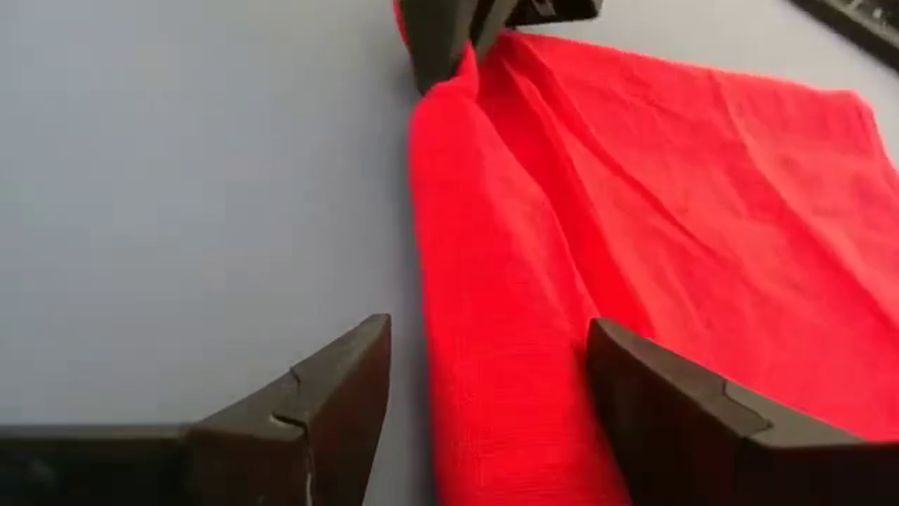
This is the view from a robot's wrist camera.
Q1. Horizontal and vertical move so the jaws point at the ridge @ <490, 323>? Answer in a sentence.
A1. 0.0 cm left and 0.1 cm up should do it.

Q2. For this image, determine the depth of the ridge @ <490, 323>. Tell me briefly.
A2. Depth: 11.2 cm.

